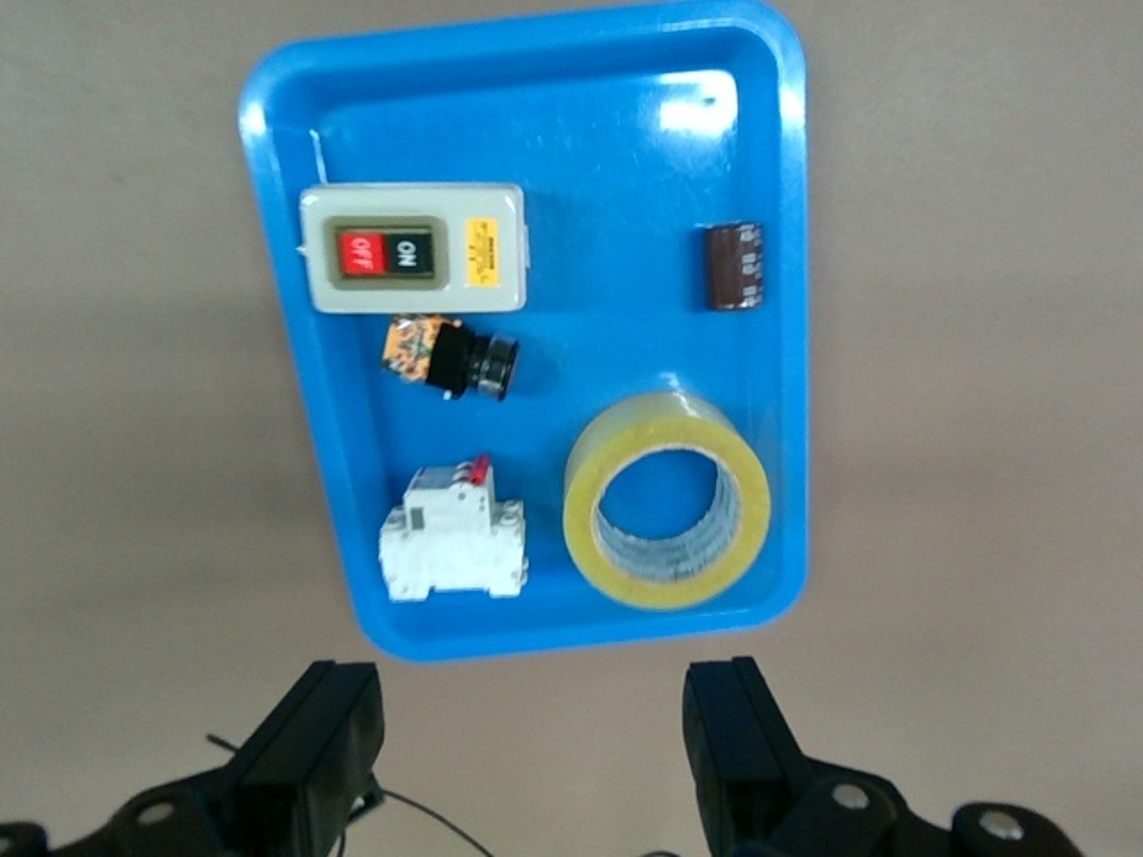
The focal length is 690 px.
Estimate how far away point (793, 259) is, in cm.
34.6
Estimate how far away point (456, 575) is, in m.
0.387
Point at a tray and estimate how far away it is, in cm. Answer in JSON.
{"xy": [538, 629], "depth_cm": 41.3}
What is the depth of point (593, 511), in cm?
37.1
